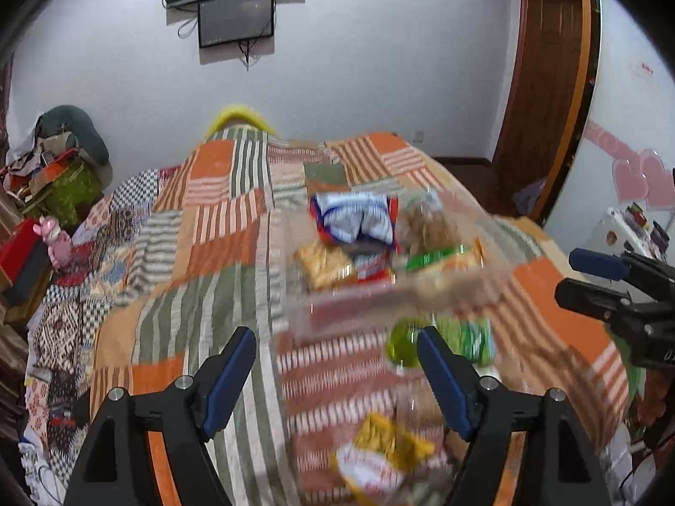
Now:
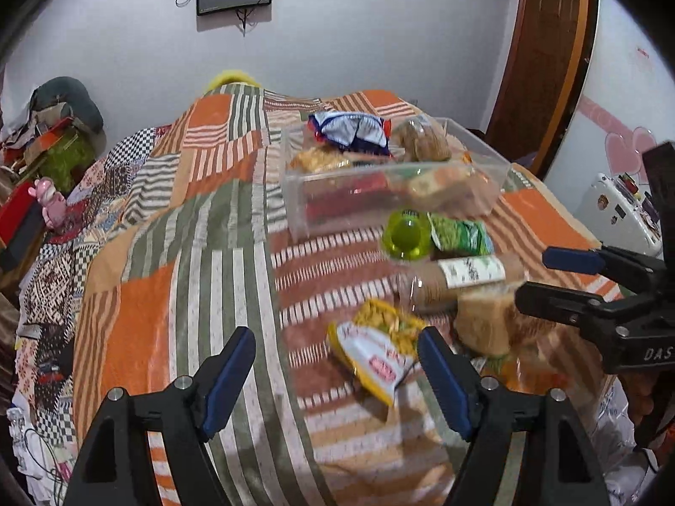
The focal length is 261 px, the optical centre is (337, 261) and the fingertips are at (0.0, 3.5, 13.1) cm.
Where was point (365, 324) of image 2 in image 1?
[364, 446]
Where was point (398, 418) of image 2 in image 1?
out of view
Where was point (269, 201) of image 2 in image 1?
[273, 292]
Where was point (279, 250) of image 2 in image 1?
[284, 352]
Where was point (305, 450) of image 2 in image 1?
out of view
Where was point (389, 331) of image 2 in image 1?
[386, 452]
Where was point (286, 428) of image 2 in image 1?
out of view
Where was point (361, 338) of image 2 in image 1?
[359, 464]
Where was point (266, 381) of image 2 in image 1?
[277, 479]
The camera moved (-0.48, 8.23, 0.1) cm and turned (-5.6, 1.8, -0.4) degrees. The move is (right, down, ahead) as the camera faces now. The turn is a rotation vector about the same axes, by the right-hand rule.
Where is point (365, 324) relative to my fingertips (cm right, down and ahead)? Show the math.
In image 1: (364, 446)
Lens distortion: too large to triangulate
Depth by eye ≈ 17.4 cm
Right of the camera = (x - centre x) * depth / focal length = (365 - 337) * 17.4 / 261 = 1.9 cm
Down from the camera = (y - centre y) * depth / focal length = (324 - 261) * 17.4 / 261 = 4.2 cm
From the fingertips = (right, down, depth) - fingertips = (1.9, 4.2, 17.4) - (0.0, 3.5, 13.1) = (1.9, 0.7, 4.3) cm
Is that point where the fingertips would close? no
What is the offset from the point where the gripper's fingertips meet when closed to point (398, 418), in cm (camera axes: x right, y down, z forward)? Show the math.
In image 1: out of view, so can't triangulate
Depth by eye ≈ 14.7 cm
Right of the camera ≈ 4.0 cm
Down from the camera ≈ 10.4 cm
From the fingertips = (right, down, depth) - fingertips = (4.0, 10.4, 14.7) - (0.0, 3.5, 13.1) = (4.0, 6.9, 1.6) cm
Is that point where the fingertips would close? no
